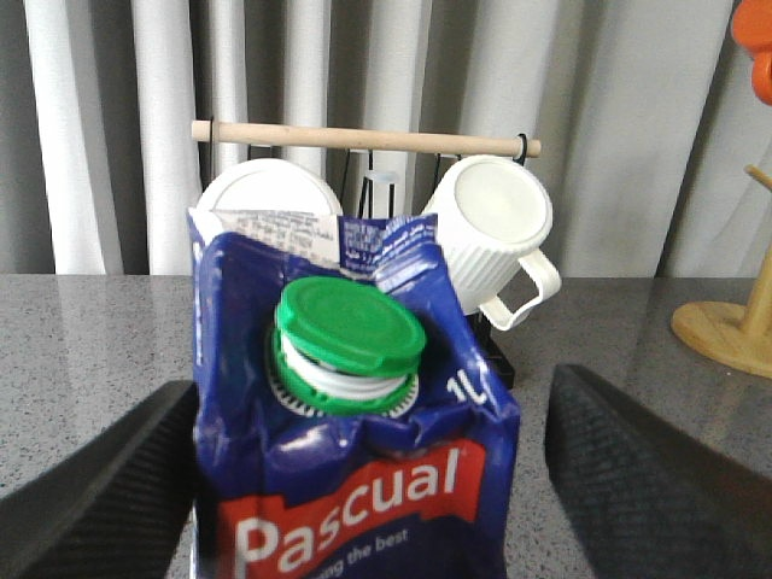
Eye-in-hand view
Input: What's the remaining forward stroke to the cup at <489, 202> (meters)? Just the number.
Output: 0.270
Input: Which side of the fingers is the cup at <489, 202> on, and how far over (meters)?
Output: right: 0.070
